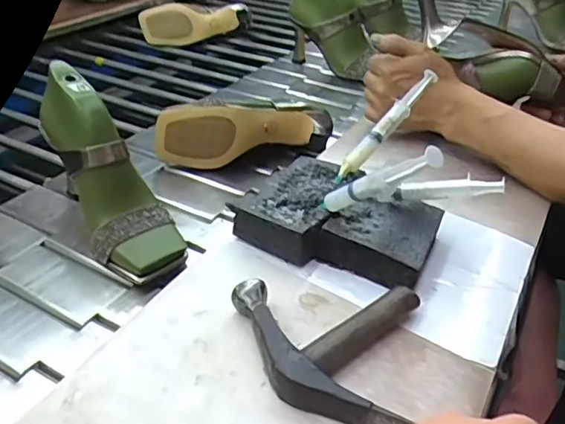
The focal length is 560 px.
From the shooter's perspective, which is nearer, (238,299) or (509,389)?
(238,299)

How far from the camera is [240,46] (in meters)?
1.21

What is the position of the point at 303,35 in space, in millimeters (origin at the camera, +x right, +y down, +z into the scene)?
(40, -335, 1063)

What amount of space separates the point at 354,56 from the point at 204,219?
54.3 cm

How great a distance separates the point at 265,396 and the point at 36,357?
8.32 inches

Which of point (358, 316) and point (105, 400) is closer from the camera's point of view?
point (105, 400)

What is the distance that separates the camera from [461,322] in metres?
0.43

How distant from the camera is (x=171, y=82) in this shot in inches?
39.32

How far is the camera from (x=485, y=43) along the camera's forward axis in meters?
0.71

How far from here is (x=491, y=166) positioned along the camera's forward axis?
63.7cm

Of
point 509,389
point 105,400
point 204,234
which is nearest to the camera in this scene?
point 105,400

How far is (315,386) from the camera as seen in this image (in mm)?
350

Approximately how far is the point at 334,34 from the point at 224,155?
444mm

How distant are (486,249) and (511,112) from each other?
167mm

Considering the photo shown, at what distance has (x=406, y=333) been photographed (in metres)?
0.42

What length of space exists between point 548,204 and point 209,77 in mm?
665

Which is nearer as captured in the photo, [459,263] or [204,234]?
[459,263]

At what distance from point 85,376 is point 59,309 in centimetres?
14.9

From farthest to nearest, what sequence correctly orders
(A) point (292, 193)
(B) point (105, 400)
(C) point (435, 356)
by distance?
(A) point (292, 193) → (C) point (435, 356) → (B) point (105, 400)

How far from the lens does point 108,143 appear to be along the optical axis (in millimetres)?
547

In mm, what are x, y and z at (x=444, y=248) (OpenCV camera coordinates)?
(147, 33, 506)

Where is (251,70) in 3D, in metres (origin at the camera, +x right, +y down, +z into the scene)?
(-0.058, -0.267, 1.057)

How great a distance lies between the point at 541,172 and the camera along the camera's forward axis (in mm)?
577
